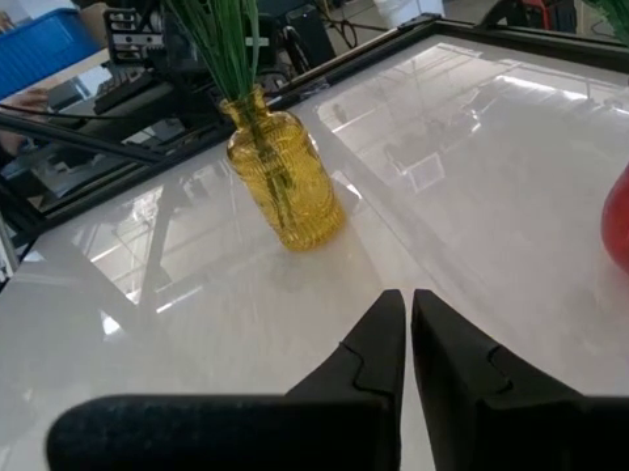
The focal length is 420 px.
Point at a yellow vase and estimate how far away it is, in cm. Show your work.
Pixel: (274, 157)
Edge pixels: (244, 98), (317, 245)
Span in pixels = √((317 - 244)² + (245 - 98)²) = 164 px
Physical span ≈ 12.5 cm
Distance from the camera = focal length · physical span / span in pixels = 420 · 12.5 / 164 = 32.0 cm
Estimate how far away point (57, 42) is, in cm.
195.1
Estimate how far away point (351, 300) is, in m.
0.290
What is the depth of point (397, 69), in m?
0.627
